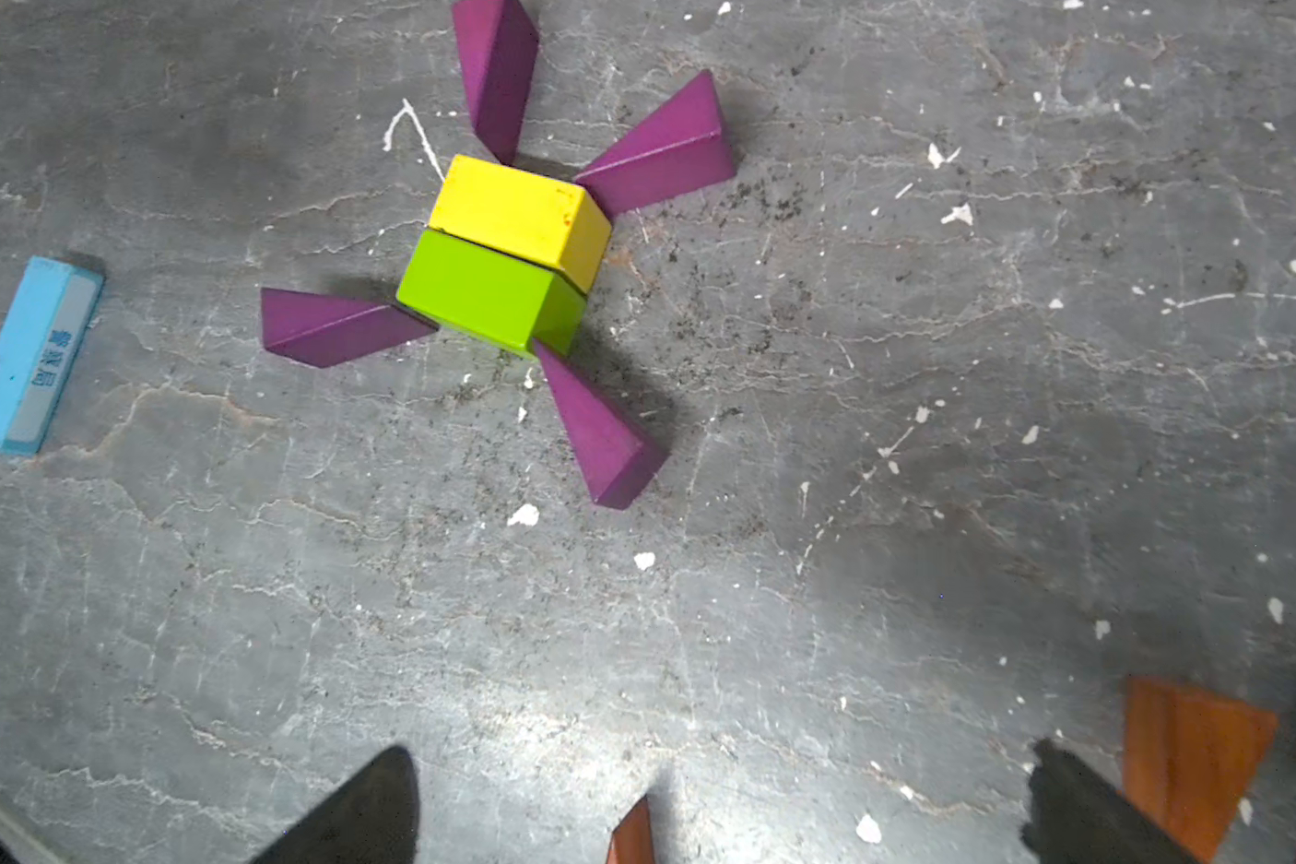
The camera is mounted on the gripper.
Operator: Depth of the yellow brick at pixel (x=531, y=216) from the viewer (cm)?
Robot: 23.2
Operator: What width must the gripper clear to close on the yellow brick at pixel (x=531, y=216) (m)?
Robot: 0.030
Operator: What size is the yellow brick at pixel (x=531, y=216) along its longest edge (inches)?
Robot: 2.6
